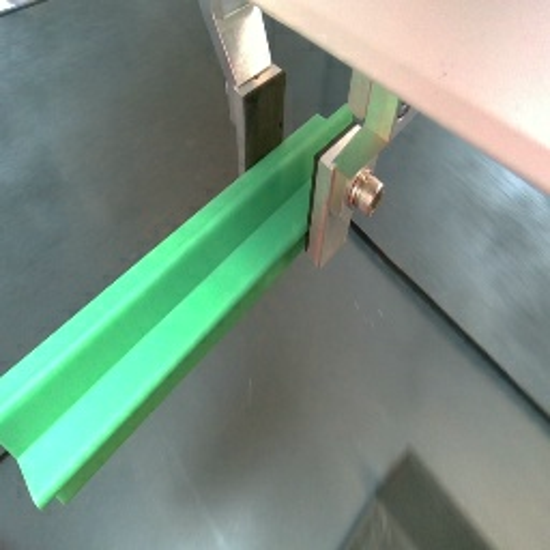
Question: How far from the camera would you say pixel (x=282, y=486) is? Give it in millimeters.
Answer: roughly 262mm

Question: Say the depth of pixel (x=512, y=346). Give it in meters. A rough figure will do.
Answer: roughly 0.30m

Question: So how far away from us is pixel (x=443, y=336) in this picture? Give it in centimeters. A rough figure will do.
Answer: roughly 32cm

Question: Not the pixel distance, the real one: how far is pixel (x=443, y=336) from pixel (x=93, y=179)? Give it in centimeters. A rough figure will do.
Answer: roughly 33cm

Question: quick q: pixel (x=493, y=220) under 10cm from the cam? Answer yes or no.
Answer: no

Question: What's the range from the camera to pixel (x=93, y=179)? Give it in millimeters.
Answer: roughly 274mm

